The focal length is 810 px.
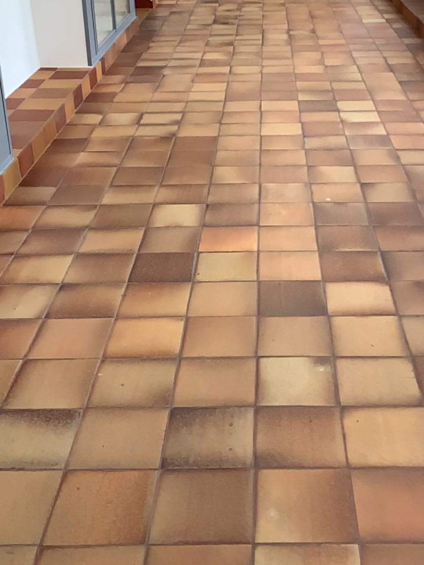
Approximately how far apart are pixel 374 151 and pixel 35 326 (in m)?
2.24

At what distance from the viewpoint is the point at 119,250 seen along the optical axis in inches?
131

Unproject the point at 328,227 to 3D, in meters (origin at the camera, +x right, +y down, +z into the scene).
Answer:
(0.50, -0.24, 3.46)

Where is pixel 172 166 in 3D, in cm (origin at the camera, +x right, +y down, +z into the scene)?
(-20, -60, 418)

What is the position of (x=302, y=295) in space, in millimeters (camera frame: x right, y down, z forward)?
(330, 48, 2955)

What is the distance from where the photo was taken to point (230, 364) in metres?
2.60

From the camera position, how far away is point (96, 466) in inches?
86.8

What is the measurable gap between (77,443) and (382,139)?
2.81 metres

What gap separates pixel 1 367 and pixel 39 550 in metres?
0.79

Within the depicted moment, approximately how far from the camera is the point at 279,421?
2.34 m

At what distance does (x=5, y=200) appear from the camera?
3837 millimetres

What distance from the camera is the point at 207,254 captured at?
328 cm

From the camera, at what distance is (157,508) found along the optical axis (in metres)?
2.06

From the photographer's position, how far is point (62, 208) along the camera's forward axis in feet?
12.3

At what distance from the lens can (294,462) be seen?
7.16 ft
